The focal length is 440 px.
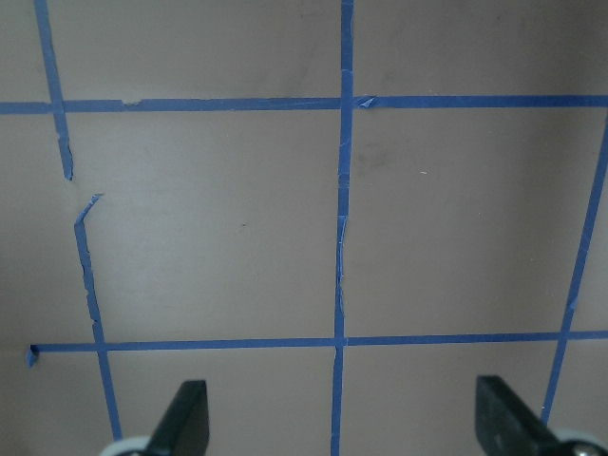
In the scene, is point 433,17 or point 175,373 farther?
point 175,373

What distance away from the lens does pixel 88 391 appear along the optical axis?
46.4 centimetres

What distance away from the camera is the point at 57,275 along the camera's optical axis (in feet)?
1.37

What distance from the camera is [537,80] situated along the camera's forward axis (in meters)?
0.37

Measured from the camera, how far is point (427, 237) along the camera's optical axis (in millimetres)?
419

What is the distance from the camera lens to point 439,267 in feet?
1.41

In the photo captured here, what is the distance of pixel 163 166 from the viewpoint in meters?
0.39

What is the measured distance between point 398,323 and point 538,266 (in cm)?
14.8

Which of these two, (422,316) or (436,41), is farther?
(422,316)

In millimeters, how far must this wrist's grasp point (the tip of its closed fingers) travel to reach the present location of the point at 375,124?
271

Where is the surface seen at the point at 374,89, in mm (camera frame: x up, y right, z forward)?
(118, 59, 372)

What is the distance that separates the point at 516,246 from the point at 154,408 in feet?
1.34

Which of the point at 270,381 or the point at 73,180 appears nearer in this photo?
the point at 73,180

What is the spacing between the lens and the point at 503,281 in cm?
43.9

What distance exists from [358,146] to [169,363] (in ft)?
0.95

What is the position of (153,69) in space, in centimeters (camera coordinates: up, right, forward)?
(13.1, -12.4, 36.0)

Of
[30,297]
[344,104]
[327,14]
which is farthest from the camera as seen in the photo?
[30,297]

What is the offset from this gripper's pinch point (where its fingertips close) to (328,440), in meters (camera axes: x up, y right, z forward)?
(-0.181, 0.014, 0.339)

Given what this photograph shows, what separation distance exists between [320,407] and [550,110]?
1.216 ft

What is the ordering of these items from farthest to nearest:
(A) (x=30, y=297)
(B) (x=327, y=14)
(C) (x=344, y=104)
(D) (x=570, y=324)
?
(D) (x=570, y=324) → (A) (x=30, y=297) → (C) (x=344, y=104) → (B) (x=327, y=14)

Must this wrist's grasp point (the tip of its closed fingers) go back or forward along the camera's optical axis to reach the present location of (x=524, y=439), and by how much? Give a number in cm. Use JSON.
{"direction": "back", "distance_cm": 4.8}

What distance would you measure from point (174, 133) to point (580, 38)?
0.35 meters

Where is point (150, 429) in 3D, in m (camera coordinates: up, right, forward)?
(-0.221, -0.170, 0.484)

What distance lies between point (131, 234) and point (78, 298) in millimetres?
89

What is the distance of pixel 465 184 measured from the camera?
1.323 ft

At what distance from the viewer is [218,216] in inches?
15.92

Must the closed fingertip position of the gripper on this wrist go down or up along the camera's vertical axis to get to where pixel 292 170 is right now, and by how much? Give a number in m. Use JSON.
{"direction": "up", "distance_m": 0.110}
